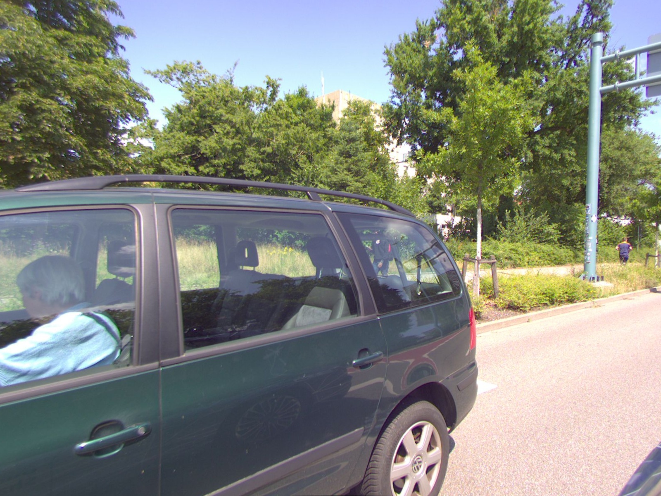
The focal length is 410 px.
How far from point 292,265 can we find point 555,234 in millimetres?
25239

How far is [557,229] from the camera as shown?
77.4ft

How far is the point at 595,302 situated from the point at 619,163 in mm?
32900

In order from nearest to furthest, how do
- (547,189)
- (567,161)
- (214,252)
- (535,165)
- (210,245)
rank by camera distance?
(214,252) → (210,245) → (567,161) → (535,165) → (547,189)

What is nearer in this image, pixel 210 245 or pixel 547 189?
pixel 210 245

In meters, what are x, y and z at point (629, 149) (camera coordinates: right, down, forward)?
(23.54, -7.43, 31.65)

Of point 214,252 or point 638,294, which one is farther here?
point 638,294

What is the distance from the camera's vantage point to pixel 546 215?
2368 cm

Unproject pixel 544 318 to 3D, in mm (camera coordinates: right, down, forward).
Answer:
(4418, 1397, 8393)

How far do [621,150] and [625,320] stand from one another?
3003cm

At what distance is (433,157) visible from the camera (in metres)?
8.51

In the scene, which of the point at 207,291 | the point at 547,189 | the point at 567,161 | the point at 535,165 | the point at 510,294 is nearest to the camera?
the point at 207,291

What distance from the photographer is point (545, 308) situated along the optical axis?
8.86m

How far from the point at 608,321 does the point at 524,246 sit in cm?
1539

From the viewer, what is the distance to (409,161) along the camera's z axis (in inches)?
356

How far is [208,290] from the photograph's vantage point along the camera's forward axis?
3.07 m

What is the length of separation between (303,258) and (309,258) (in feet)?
0.55

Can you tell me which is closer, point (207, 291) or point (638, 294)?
point (207, 291)

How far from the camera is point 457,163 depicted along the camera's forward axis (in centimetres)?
867

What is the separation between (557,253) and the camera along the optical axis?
2342cm

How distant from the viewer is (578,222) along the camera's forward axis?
2673 cm

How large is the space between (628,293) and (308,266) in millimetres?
13140

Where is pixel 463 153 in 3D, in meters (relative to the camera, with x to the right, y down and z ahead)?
(2.77, -1.89, 8.49)
